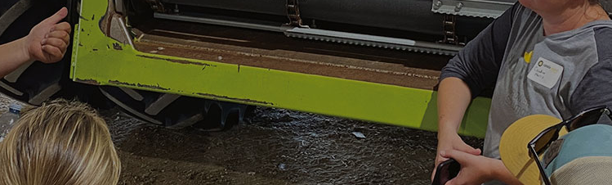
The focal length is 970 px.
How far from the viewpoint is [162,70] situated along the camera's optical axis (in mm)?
2800

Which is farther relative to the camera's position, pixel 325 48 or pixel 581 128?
pixel 325 48

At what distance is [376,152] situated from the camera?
3.73 meters

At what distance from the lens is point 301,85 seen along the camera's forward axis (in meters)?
2.67

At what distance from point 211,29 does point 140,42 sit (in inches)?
10.1

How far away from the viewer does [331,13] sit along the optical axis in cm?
284

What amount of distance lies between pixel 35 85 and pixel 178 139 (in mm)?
634

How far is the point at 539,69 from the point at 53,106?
97 cm

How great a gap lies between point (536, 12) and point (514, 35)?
0.09 m

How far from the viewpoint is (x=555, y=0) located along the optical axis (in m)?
1.96

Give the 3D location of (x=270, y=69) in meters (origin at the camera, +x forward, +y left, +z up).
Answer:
(2.71, 0.10, 0.07)

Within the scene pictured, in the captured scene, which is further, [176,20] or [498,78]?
[176,20]

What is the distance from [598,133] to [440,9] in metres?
1.22

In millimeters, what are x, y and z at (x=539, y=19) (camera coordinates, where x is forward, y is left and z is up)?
(2095, -513, 160)

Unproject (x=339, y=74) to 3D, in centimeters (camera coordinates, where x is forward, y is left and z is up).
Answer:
(268, -9, 5)

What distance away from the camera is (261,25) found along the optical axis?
2951mm

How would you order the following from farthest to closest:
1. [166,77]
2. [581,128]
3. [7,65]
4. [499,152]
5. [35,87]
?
1. [35,87]
2. [166,77]
3. [7,65]
4. [499,152]
5. [581,128]

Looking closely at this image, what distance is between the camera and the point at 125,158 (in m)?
3.65

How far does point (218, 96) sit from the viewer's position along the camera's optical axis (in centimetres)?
278

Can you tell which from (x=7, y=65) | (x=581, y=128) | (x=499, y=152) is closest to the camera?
(x=581, y=128)

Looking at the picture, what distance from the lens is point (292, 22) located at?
289 cm

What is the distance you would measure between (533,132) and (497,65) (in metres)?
0.52

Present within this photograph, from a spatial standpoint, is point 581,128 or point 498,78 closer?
point 581,128
